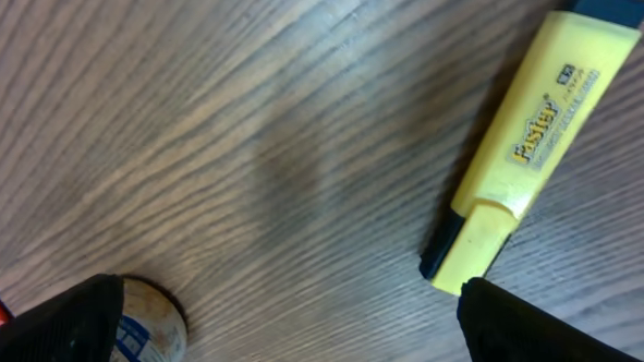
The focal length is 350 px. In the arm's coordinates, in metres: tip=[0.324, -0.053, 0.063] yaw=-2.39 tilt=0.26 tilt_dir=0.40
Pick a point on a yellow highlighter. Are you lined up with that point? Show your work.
Yellow highlighter: at (590, 34)
Where the gripper would land: (330, 191)
Gap right in the image ≈ 0.078 m
Gap up in the image ≈ 0.067 m
Image right, in the arm's axes = (cos(yaw), sin(yaw)) = (cos(-2.39), sin(-2.39)) = (-0.731, -0.683)
Image up, in the arm's axes = (-sin(yaw), cos(yaw)) = (0.683, -0.731)
Move = gap right × image right + gap up × image up = 0.078 × (-0.731, -0.683) + 0.067 × (0.683, -0.731) = (-0.011, -0.102) m
New position = tip + move = (0.324, -0.053) + (-0.011, -0.102) = (0.313, -0.155) m
Distance to move = √((-0.011)² + (-0.102)²) = 0.103 m
Lined up (within 0.02 m)? 0.103 ≥ 0.02, so no
